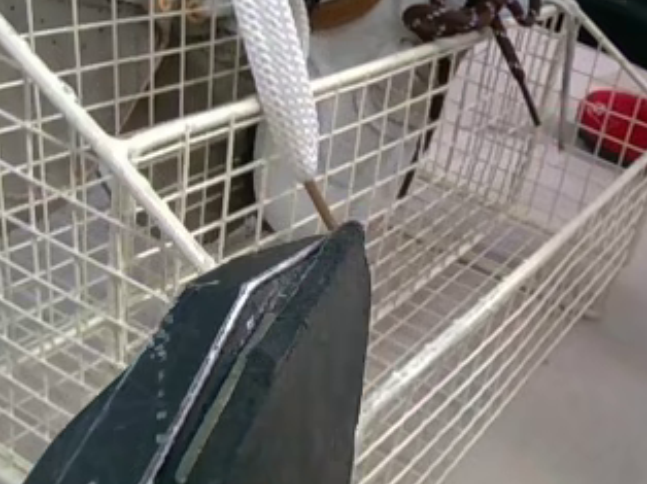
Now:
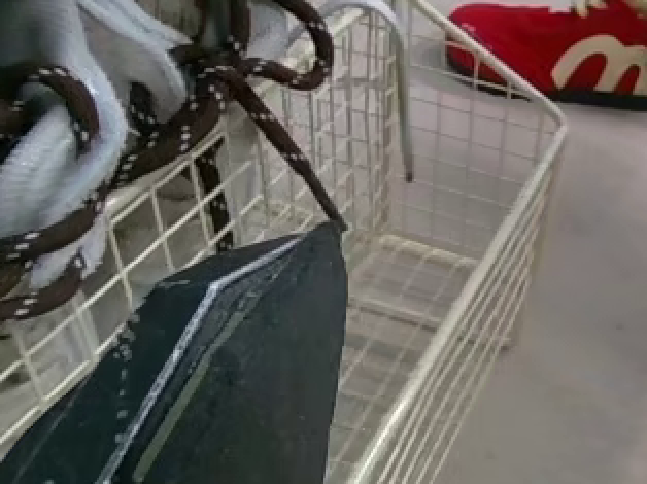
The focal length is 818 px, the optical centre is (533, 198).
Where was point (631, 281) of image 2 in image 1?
out of view
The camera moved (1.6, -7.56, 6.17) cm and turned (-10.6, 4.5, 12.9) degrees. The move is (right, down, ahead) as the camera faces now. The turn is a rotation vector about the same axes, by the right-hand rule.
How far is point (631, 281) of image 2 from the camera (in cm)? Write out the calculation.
Match in image 1: out of view, so can't triangulate
Depth ≈ 37.8 cm
